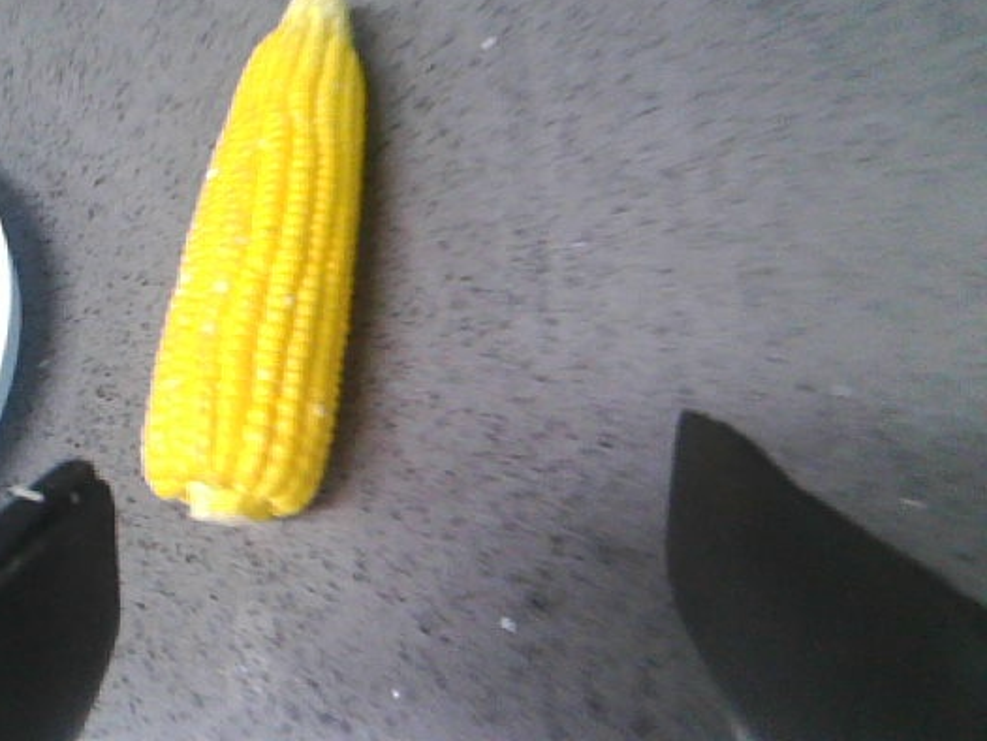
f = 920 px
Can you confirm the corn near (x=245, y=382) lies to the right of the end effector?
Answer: nope
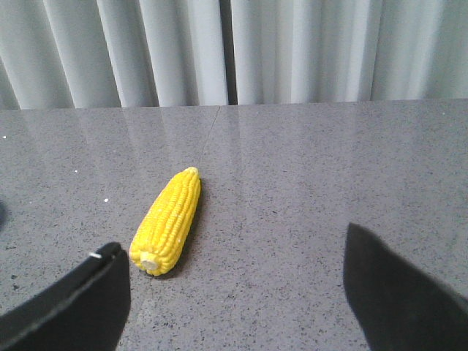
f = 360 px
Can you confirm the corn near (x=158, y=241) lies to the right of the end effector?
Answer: nope
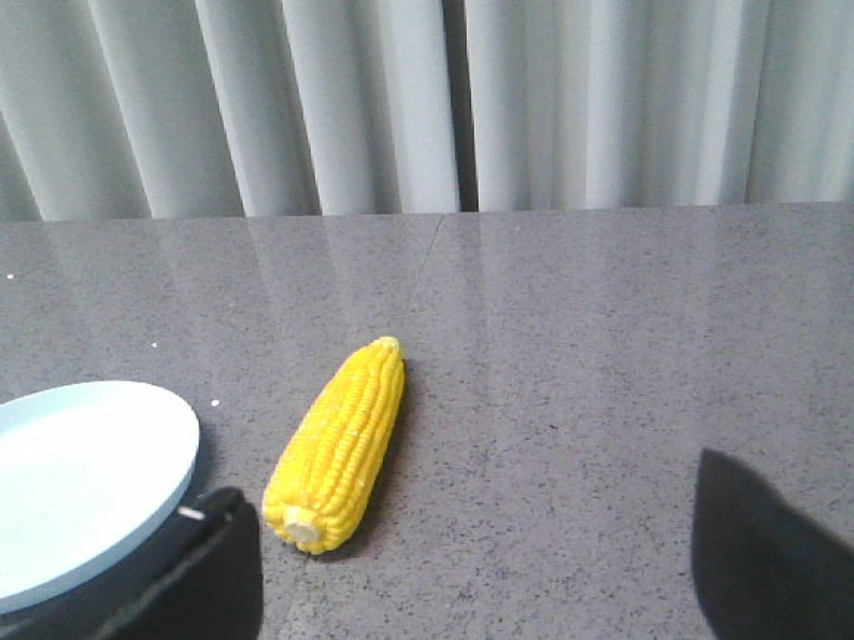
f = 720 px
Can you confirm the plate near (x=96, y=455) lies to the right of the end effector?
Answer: nope
